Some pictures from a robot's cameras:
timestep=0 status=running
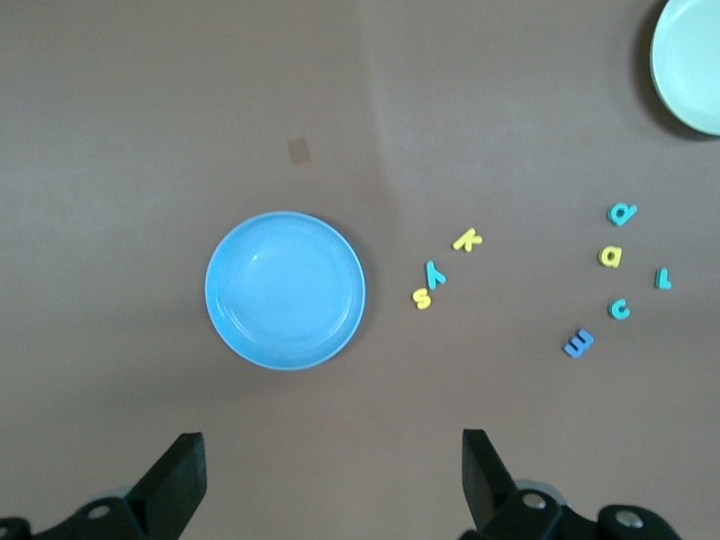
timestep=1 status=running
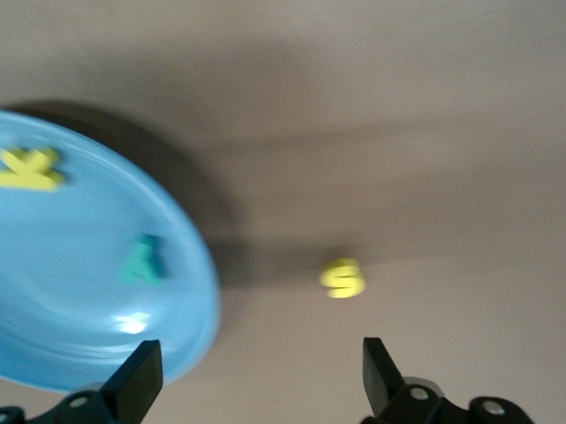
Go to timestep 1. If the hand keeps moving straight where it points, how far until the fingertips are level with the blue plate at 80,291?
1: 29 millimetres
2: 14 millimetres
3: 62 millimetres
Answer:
3
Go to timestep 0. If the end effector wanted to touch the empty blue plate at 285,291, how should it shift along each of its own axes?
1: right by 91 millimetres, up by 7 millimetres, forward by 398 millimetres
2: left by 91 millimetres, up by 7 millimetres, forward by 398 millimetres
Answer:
2
